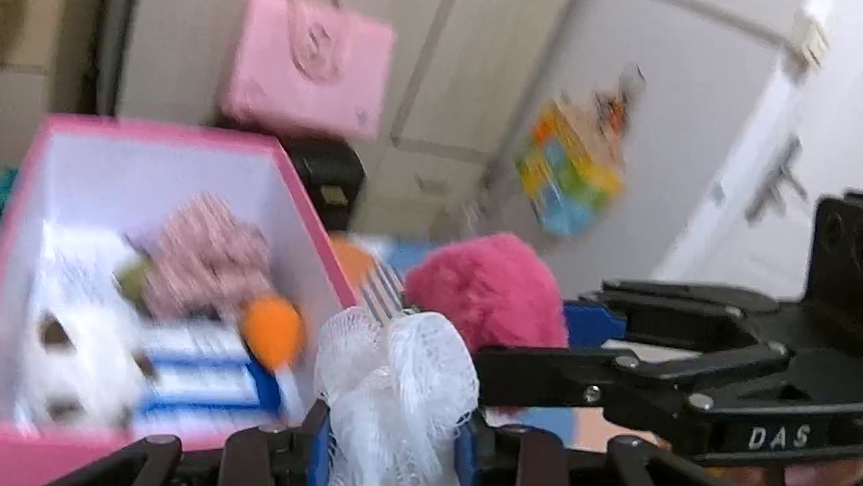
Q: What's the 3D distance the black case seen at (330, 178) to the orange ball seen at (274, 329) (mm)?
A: I'd say 713 millimeters.
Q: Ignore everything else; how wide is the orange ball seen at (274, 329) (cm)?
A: I'd put it at 4.2 centimeters.
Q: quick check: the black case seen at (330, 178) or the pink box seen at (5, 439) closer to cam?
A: The pink box, by the look of it.
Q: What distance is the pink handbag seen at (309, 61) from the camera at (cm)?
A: 93.6 centimeters or so.
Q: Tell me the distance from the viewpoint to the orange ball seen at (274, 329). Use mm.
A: Approximately 337 millimeters.
